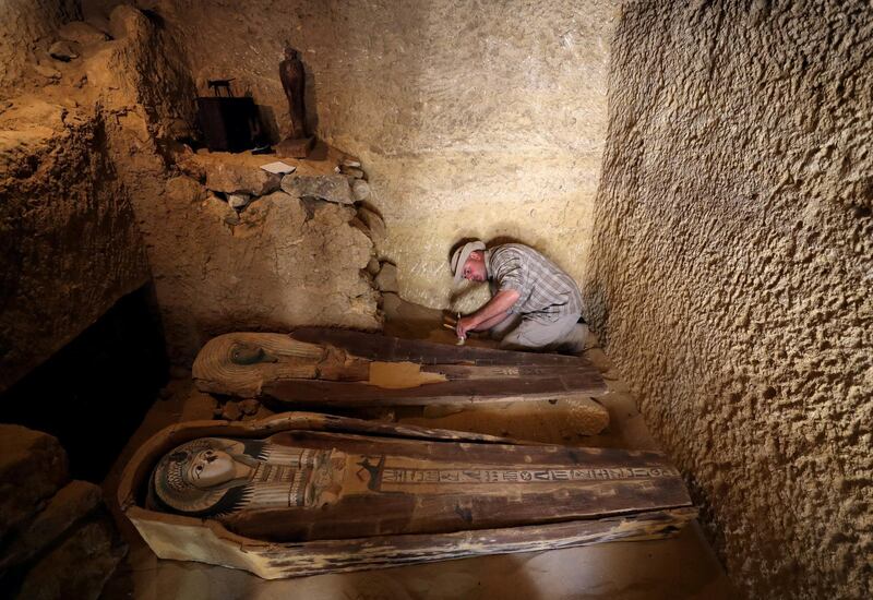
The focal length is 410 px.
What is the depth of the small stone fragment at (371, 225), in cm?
366.2
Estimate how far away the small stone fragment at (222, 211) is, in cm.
295.9
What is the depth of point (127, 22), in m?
2.801
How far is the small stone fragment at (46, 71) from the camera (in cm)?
246.3
